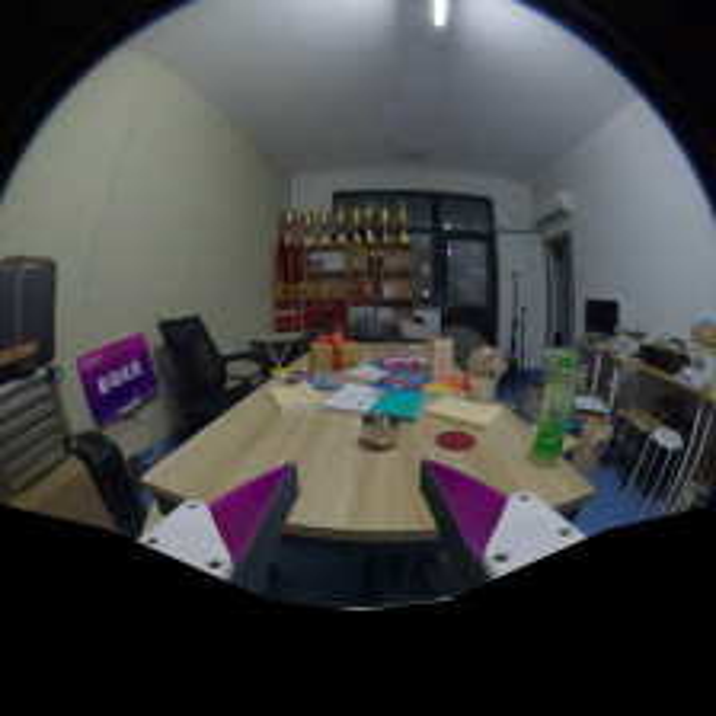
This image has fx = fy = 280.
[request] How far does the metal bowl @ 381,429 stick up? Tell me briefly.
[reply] The metal bowl @ 381,429 rises 6.7 cm from the table.
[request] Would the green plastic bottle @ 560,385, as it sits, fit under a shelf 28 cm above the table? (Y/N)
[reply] Y
